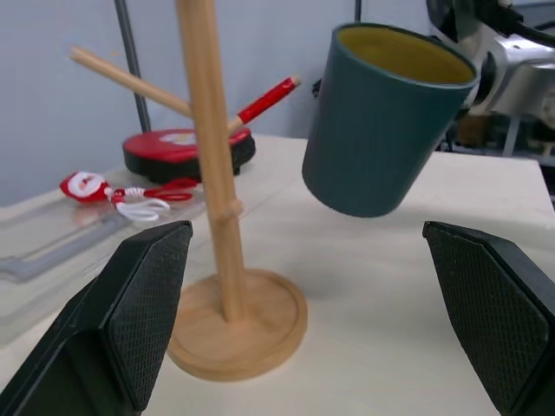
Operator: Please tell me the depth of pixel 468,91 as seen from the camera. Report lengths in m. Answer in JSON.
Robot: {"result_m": 0.186}
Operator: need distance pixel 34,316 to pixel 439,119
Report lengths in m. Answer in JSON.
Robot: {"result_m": 0.367}
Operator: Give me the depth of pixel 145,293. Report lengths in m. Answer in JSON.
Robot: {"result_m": 0.069}
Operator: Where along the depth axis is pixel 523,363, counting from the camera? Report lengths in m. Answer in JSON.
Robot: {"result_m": 0.061}
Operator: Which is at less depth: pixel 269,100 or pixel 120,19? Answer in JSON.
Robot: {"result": "pixel 269,100"}
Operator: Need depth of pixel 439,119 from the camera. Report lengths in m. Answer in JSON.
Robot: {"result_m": 0.191}
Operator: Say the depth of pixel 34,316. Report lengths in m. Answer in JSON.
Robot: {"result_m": 0.310}
